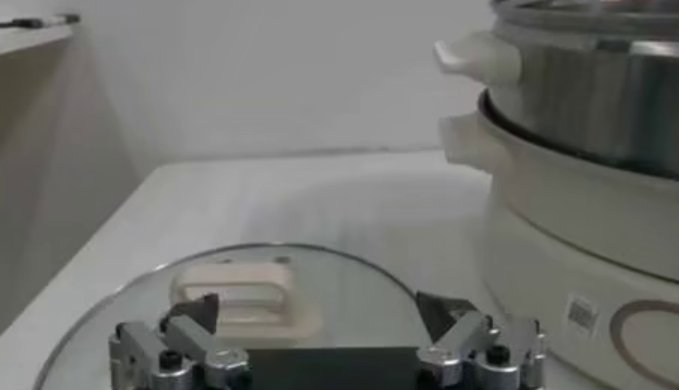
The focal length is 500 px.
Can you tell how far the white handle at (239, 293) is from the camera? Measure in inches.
13.5 in
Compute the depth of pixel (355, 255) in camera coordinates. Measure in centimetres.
46.4 cm
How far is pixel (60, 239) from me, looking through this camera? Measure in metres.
0.767 m
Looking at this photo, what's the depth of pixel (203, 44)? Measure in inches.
25.4 in
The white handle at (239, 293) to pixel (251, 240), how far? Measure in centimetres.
15.4 cm
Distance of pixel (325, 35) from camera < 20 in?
nope
